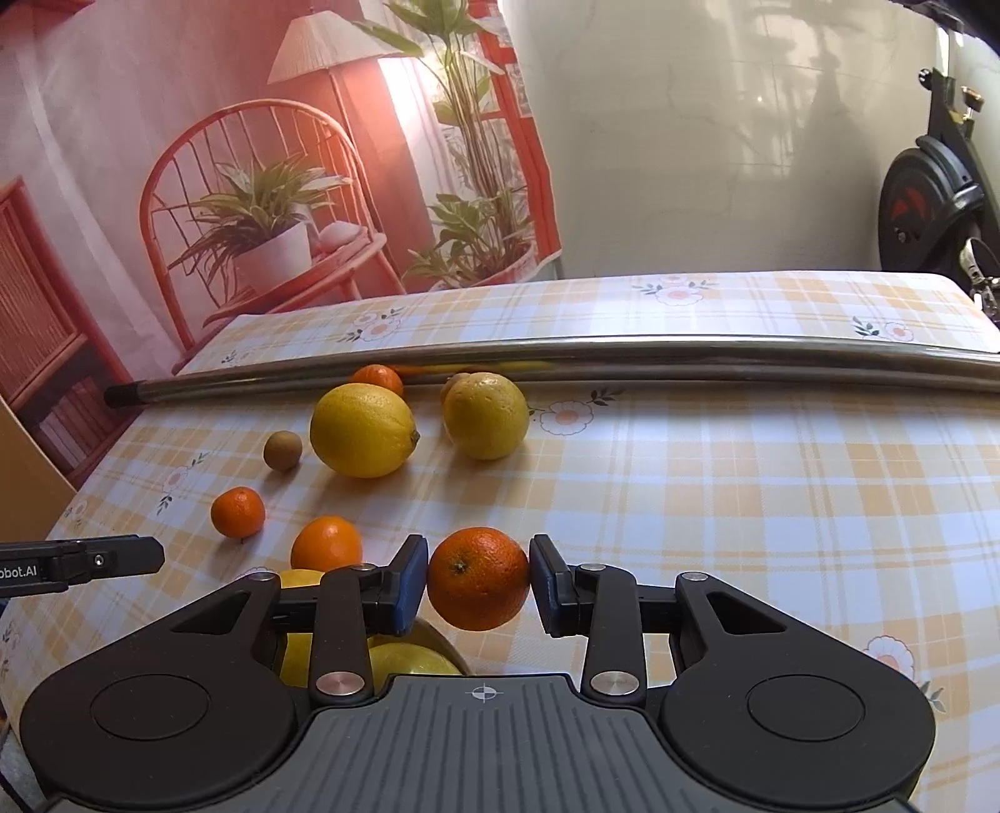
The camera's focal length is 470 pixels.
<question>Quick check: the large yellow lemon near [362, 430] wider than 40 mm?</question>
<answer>Yes</answer>
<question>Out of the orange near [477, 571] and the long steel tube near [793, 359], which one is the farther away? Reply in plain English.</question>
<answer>The more distant is the long steel tube.</answer>
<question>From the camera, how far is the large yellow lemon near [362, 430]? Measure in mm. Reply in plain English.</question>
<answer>244 mm from the camera.</answer>
